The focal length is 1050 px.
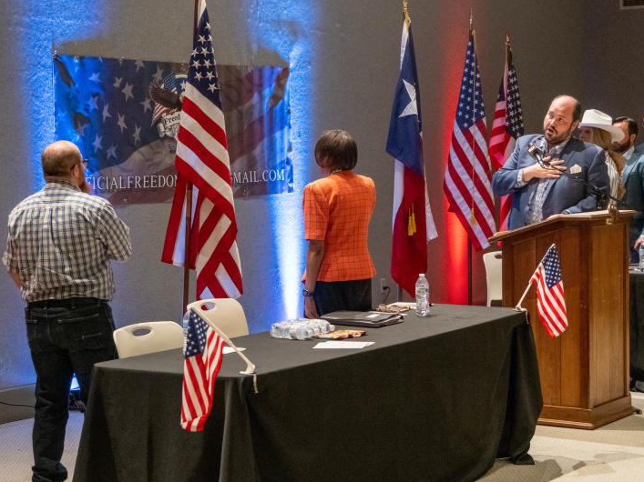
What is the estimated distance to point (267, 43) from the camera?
24.8ft

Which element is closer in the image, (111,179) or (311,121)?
(111,179)

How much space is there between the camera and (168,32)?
272 inches

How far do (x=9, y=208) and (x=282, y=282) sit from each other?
89.6 inches

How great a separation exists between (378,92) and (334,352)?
196 inches

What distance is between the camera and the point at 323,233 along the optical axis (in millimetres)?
5222

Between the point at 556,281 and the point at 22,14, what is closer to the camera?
the point at 556,281

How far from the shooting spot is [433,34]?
9.26 m

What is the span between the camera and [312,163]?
7951 millimetres

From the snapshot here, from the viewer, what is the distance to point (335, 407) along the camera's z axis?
12.5 ft

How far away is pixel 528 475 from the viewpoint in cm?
472

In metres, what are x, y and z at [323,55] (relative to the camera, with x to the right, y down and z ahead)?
(0.01, -1.42, 8.05)

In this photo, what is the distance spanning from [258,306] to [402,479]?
3486 millimetres

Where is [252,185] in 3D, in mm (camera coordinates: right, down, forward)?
(-485, -387, 7397)

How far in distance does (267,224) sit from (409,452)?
11.8ft

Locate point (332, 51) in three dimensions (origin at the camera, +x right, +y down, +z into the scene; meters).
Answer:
(0.08, -1.47, 8.14)

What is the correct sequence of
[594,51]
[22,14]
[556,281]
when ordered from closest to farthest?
[556,281] < [22,14] < [594,51]

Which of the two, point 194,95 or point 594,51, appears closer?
point 194,95

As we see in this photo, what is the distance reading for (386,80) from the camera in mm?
8669

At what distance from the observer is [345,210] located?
5.23 m

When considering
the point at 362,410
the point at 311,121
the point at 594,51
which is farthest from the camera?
the point at 594,51

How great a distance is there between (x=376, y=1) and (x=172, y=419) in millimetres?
5714

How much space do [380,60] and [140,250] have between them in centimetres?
292
